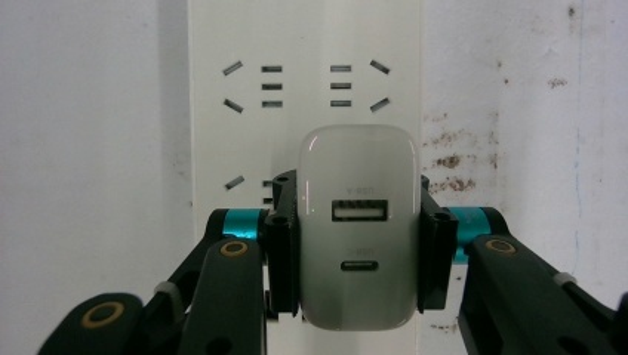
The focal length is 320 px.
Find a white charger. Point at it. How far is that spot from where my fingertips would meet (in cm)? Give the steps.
Where the fingertips would meet: at (339, 195), depth ≈ 11.2 cm
White charger: at (359, 204), depth ≈ 8.2 cm
Forward = object depth - fingertip depth = 8.2 - 11.2 = -3.0 cm
Right of the fingertips ≈ 0.3 cm
Down from the fingertips ≈ 0.1 cm
Total distance = sqrt(forward^2 + right^2 + down^2) = sqrt((-3.0)^2 + 0.3^2 + 0.1^2) = 3.0 cm
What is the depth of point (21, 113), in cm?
14.7
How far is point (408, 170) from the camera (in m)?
0.082
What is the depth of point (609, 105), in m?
0.146
